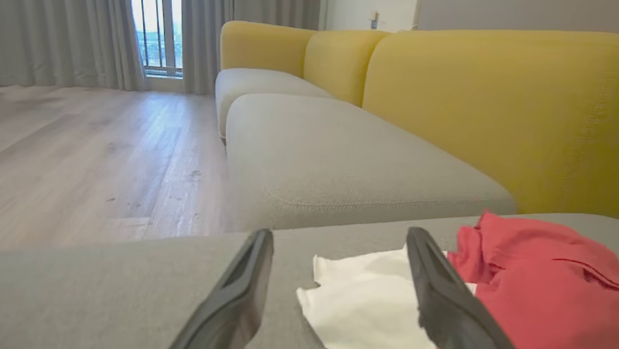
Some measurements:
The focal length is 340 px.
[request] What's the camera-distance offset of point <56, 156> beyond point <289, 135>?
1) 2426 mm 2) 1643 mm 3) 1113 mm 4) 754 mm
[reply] 4
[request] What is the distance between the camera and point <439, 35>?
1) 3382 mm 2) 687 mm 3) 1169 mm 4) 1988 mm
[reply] 3
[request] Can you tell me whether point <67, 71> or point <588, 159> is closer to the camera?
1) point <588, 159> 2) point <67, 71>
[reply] 1
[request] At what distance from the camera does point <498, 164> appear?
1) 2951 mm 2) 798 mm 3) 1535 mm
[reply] 2
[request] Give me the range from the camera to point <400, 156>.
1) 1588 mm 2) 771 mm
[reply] 2
